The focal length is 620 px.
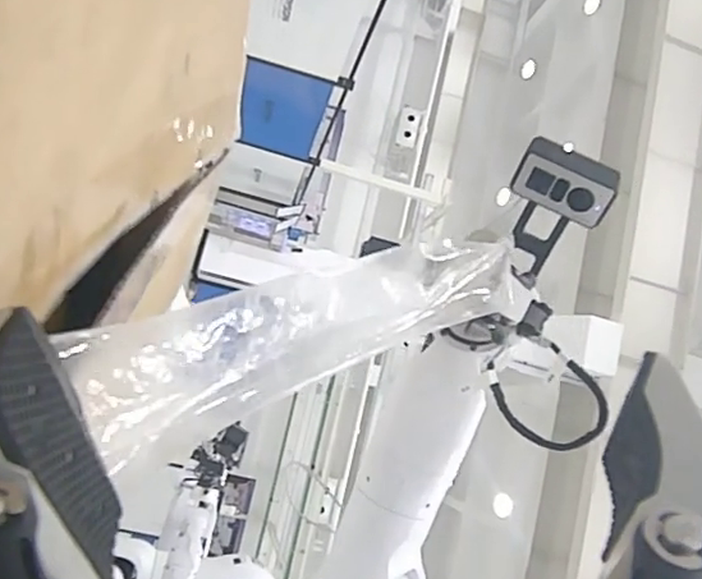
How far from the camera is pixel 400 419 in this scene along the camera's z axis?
535 mm

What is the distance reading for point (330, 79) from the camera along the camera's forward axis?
14.089 feet

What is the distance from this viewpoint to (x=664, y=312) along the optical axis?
748.6 cm

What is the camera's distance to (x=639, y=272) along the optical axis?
7.490 metres

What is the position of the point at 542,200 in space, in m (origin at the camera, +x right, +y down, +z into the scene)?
(0.129, -0.060, 0.419)

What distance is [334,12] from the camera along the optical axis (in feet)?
11.881

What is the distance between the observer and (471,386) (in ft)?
1.621

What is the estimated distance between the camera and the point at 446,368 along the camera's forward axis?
0.489 m

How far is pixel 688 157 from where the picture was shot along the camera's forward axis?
7.663 meters

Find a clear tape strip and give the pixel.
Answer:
(301,326)
